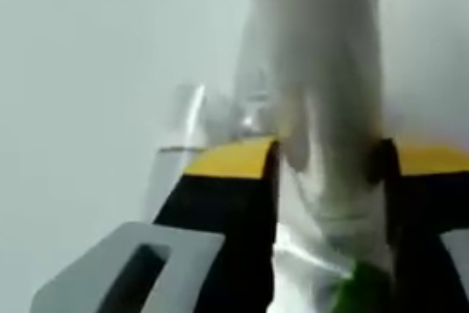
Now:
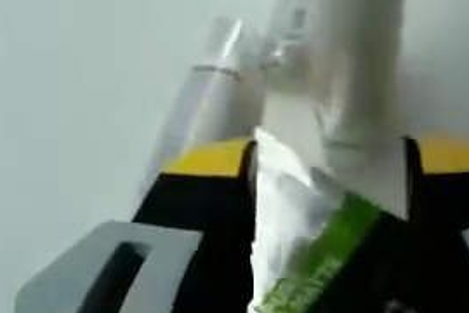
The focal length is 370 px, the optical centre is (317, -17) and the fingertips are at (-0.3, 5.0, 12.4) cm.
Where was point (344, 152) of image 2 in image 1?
[341, 222]
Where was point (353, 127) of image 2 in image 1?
[345, 201]
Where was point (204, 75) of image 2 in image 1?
[171, 158]
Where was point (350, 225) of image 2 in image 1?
[363, 295]
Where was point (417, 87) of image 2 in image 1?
[408, 126]
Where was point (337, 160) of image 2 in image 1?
[333, 231]
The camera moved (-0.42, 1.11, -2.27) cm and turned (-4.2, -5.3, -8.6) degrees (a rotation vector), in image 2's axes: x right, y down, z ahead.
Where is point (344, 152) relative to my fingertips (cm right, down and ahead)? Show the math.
Match in image 1: (341, 222)
Lens distortion: too large to triangulate
Depth ≈ 14.6 cm
Right of the camera ≈ 1.2 cm
Down from the camera ≈ 7.2 cm
Offset = (right, down, depth) − fingertips = (1.2, 7.2, 14.6) − (-0.3, 5.0, 12.4) = (1.5, 2.2, 2.2) cm
Is that point where the fingertips would close? no
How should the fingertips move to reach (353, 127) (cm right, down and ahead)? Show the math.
Match in image 1: (345, 201)
Lens distortion: too large to triangulate
Depth ≈ 13.1 cm
Right of the camera ≈ 1.3 cm
Down from the camera ≈ 5.4 cm
Offset = (right, down, depth) − fingertips = (1.3, 5.4, 13.1) − (-0.3, 5.0, 12.4) = (1.6, 0.4, 0.7) cm
Is that point where the fingertips would close? maybe
